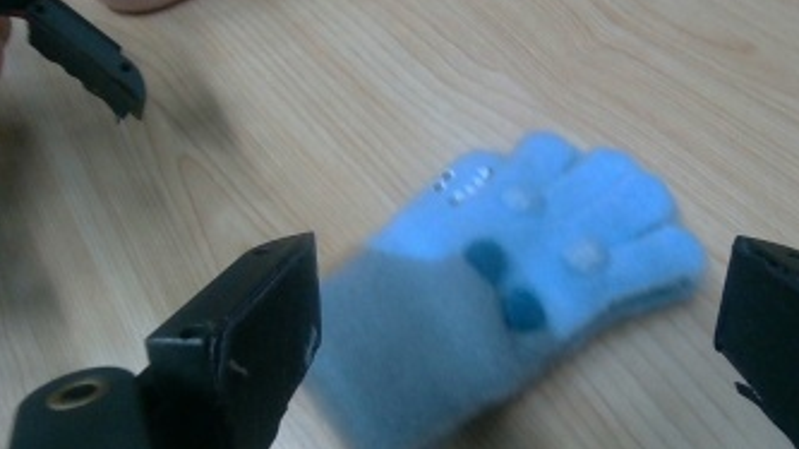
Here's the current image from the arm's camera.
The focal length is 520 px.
Operator: How long does the face glove measure from end to end?
Robot: About 131 mm.
Operator: need width of the face glove
Robot: About 71 mm.
